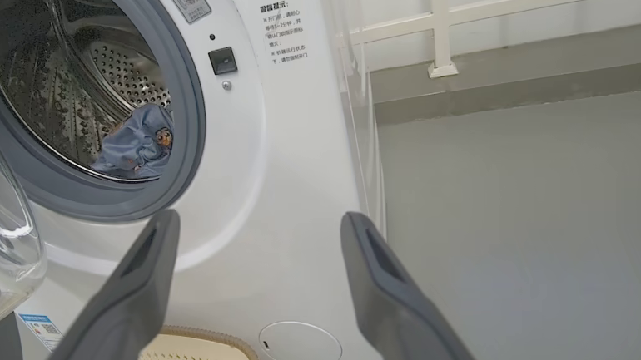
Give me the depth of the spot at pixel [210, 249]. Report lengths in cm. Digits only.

44.4

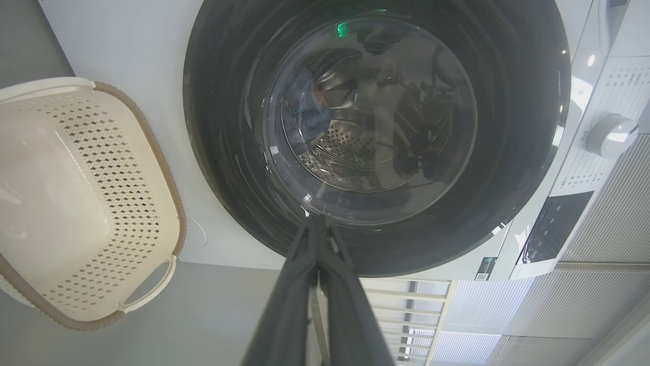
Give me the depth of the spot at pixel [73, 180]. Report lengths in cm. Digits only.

38.1

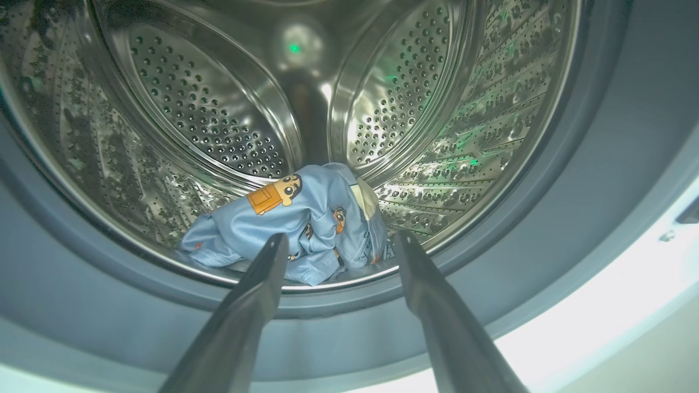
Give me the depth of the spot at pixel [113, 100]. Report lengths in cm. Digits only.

26.6

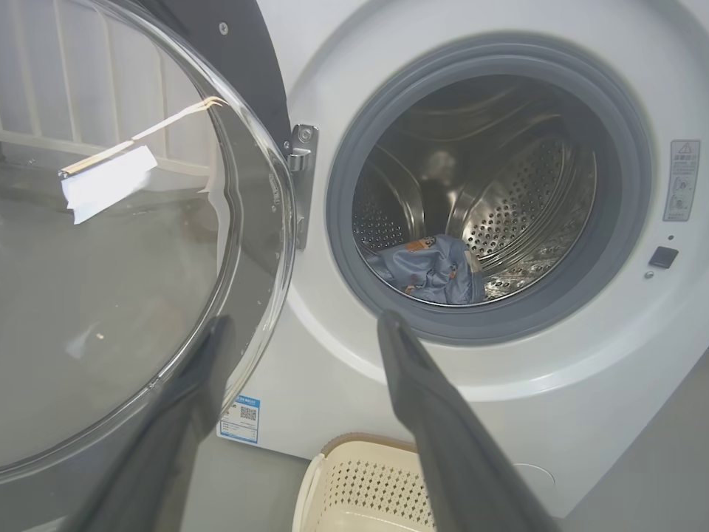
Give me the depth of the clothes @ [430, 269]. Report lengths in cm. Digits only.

53.8

